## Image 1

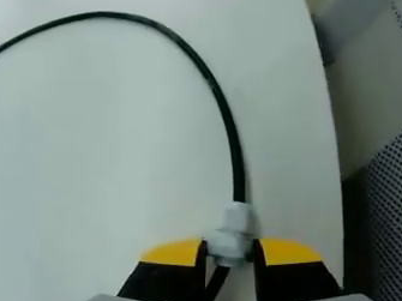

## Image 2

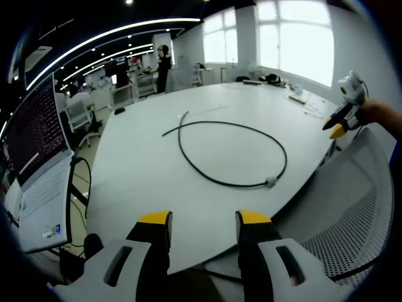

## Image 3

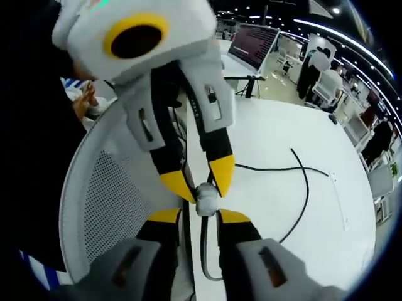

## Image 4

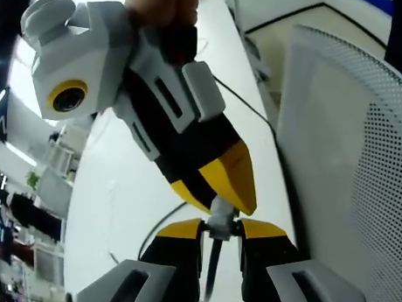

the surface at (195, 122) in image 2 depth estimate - 59.2 centimeters
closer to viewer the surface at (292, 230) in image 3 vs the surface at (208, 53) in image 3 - the surface at (208, 53) in image 3
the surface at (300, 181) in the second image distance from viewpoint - 29.8 centimeters
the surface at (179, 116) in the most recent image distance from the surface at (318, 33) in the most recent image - 15.0 centimeters
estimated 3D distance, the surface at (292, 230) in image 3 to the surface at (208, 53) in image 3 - 40.7 centimeters
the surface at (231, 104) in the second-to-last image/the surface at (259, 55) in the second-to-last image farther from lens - the surface at (259, 55) in the second-to-last image
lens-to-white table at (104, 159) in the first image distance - 15.3 centimeters
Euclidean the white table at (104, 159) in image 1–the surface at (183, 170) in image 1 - 5.1 centimeters
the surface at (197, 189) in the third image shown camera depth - 12.0 centimeters
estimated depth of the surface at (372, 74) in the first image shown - 15.1 centimeters
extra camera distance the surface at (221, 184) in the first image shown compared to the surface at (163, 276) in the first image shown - 6.7 centimeters
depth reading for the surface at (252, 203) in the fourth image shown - 10.6 centimeters
